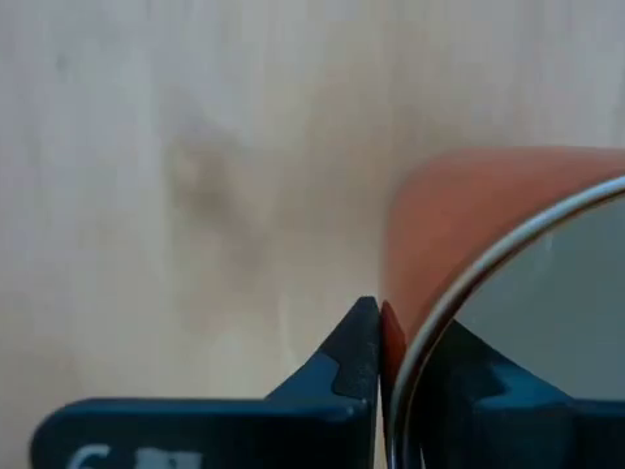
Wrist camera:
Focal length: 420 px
### In terms of depth, which comes first from the camera: the point at (76,374) or the point at (189,443)?
point at (189,443)

### Checking: how far is the point at (189,443) from the point at (64,400) (cm)? Digits only.
22.1

### what depth is the point at (108,121) at
Measure in cm. Digits only.
18.0

